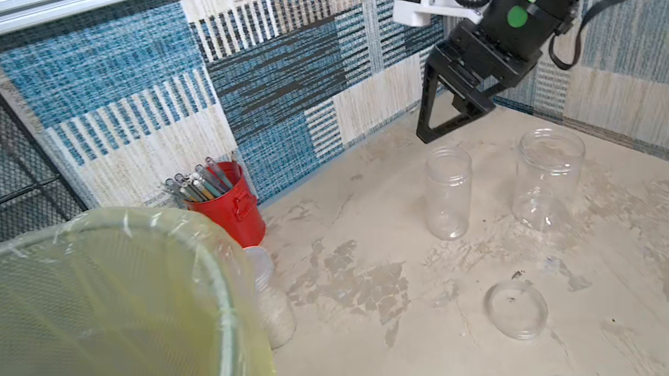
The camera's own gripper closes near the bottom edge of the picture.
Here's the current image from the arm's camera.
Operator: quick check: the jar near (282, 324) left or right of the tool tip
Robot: left
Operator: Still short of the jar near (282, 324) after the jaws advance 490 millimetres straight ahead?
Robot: No.
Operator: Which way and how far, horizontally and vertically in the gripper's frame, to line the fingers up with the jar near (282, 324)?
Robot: Left: 109 millimetres / down: 280 millimetres.
